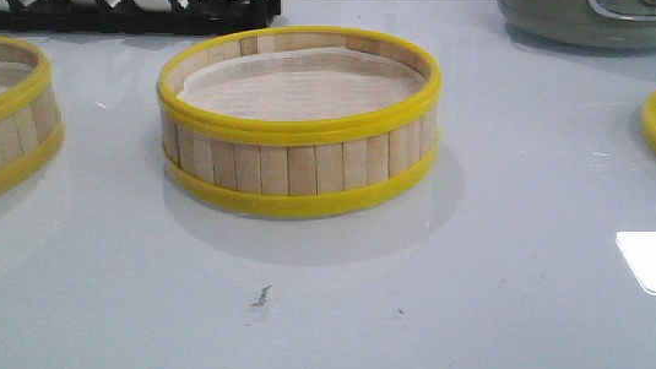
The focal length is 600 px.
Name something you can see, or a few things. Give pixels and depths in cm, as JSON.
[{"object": "black bowl rack", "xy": [28, 1], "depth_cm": 85.4}]
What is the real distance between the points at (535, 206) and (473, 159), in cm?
7.2
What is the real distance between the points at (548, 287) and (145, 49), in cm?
55.1
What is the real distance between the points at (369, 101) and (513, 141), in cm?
12.5
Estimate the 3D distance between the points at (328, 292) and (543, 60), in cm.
44.7
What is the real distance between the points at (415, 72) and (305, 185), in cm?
17.3
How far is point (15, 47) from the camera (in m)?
0.544
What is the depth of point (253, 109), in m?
0.492
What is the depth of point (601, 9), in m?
0.647
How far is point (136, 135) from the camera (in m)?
0.521
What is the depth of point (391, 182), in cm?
41.5
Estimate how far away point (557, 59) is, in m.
0.690
